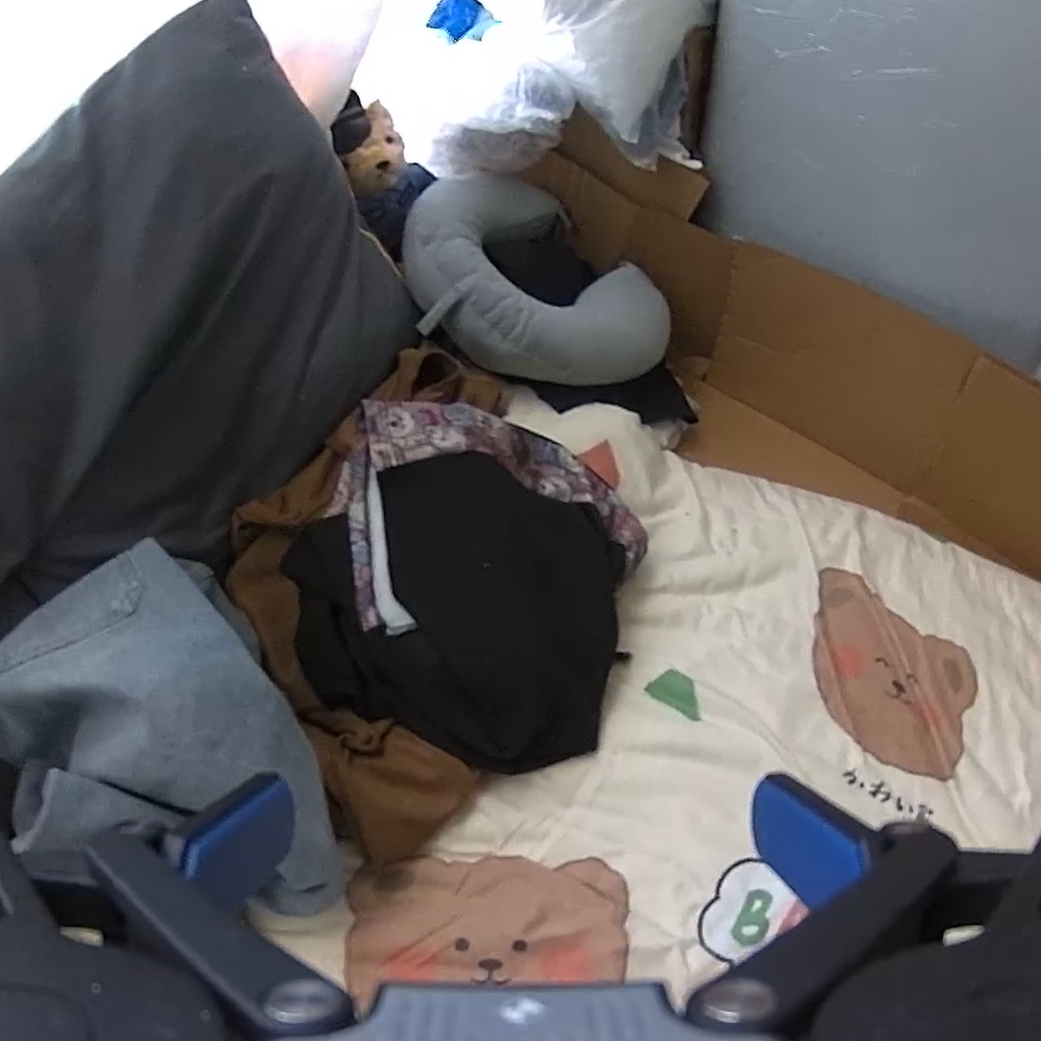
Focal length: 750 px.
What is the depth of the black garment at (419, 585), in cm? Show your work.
Real span ≈ 27.3 cm
Endpoints: (299, 536), (611, 665)
Span in the image = sqrt((611 - 299)^2 + (665 - 536)^2) = 338 px
Depth = focal length * real span / span in the image = 750 * 27.3 / 338 = 60.6 cm
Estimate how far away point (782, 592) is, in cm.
69.0
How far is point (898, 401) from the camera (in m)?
0.723
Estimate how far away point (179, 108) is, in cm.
44.5
